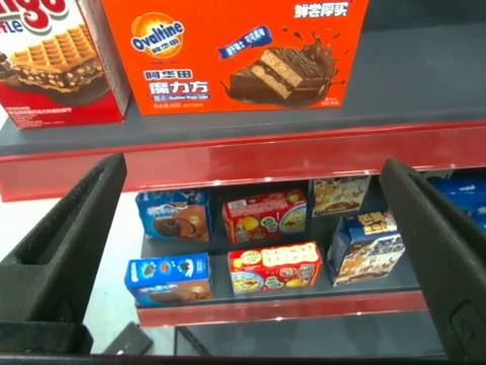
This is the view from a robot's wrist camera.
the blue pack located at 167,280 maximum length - 123 millimeters.
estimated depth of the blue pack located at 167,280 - 465 millimeters.
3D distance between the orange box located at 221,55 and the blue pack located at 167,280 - 339 millimeters.
